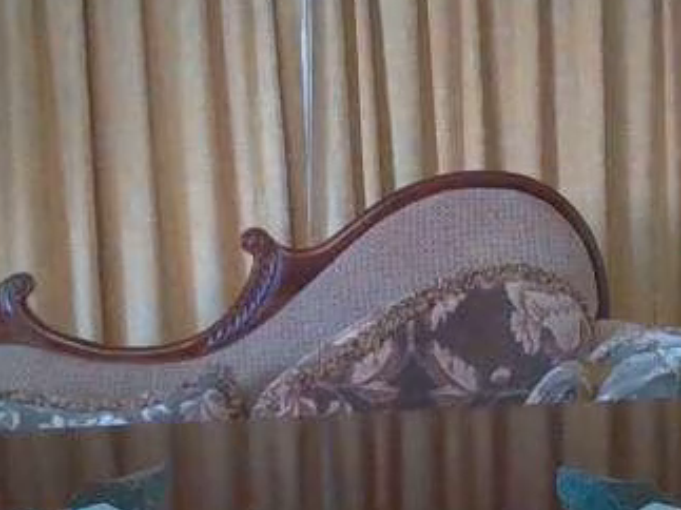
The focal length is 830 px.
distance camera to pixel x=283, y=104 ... 240.6 centimeters
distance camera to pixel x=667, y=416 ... 69.8 centimeters
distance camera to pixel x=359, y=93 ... 244.5 centimeters
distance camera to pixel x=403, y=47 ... 247.0 centimeters
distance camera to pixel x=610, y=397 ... 122.4 centimeters
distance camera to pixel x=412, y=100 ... 248.1 centimeters
